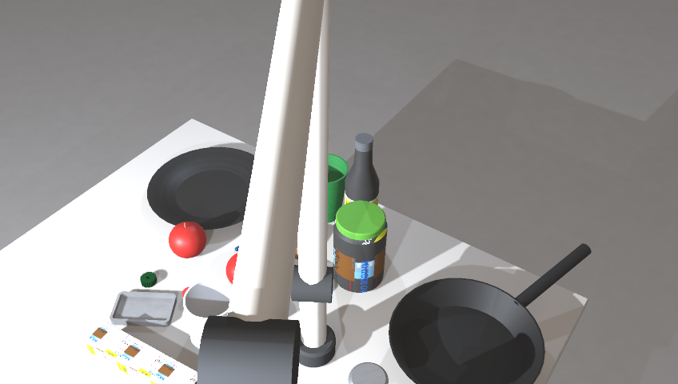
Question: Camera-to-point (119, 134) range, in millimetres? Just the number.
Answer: 2655

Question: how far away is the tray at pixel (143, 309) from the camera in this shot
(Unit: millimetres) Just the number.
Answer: 1140

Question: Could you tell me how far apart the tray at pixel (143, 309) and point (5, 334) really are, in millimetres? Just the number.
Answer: 219

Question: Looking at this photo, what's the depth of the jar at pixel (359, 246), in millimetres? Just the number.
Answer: 1091

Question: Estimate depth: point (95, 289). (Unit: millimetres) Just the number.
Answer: 1174

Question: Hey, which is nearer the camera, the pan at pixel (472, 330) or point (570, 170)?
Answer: pan at pixel (472, 330)

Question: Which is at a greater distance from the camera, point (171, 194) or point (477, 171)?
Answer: point (477, 171)

